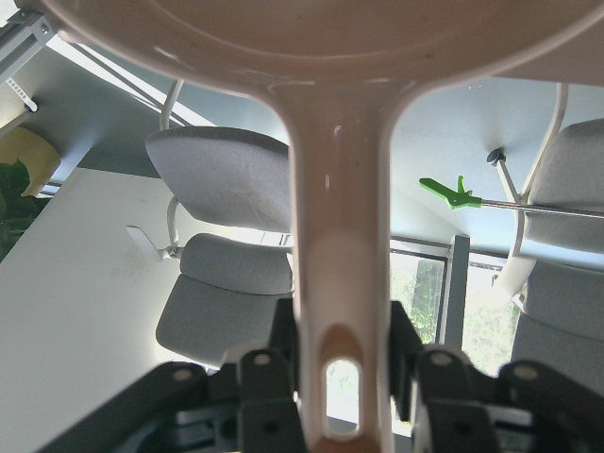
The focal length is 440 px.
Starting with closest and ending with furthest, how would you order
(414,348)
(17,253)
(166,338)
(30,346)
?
(414,348)
(166,338)
(30,346)
(17,253)

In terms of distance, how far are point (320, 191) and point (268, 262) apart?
1.268 m

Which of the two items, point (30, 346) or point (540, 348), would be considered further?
point (30, 346)

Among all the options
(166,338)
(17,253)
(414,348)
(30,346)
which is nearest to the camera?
(414,348)

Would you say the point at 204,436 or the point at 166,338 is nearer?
the point at 204,436

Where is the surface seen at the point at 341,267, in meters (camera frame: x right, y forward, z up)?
(0.010, 0.130, -0.013)

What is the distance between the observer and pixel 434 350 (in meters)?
0.109

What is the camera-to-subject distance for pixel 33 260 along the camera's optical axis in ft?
6.191

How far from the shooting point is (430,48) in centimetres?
15.0

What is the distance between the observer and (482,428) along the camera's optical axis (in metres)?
0.080

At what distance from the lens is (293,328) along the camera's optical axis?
0.424 feet

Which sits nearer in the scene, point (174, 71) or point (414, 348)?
point (414, 348)

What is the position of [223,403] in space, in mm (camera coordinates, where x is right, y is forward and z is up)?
(-19, 98, -40)

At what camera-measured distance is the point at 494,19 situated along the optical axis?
0.498ft

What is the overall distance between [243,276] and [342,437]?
1.276 metres

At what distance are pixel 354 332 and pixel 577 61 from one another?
45.4 centimetres

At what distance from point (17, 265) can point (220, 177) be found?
4.181ft

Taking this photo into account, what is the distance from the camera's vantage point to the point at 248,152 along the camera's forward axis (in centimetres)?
103.0

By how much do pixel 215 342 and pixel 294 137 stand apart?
1326 mm

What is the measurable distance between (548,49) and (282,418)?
13.3 centimetres

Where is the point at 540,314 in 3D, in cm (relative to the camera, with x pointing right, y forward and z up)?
(58.3, 108.6, -22.3)

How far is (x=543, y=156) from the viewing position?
1068 millimetres

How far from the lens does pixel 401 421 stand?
121mm
